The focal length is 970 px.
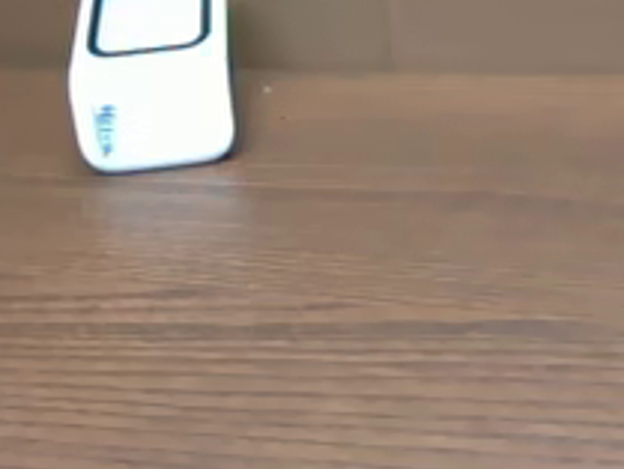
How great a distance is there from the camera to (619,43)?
1.945 feet

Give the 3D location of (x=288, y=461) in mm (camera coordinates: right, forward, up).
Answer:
(-8, 359, -80)

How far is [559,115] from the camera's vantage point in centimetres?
56.4

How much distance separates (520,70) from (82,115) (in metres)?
0.280

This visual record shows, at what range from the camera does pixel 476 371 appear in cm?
38.7

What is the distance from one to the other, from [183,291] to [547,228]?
6.86 inches

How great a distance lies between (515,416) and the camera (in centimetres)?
36.4

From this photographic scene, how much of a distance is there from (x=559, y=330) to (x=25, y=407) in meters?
0.218

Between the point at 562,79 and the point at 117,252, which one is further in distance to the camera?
the point at 562,79

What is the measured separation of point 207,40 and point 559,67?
9.08 inches

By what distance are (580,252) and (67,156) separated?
1.027 feet

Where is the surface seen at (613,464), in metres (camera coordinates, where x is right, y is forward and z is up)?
(0.103, 0.338, -0.077)

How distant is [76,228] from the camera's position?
51.5cm

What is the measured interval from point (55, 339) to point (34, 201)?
134 mm

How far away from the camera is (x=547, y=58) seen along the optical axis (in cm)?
61.3

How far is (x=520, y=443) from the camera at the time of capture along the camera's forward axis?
1.157ft

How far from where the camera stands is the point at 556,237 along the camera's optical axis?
1.494ft

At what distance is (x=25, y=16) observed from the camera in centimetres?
72.7

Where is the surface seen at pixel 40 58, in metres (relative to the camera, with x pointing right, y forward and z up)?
(-0.210, 0.743, 0.137)
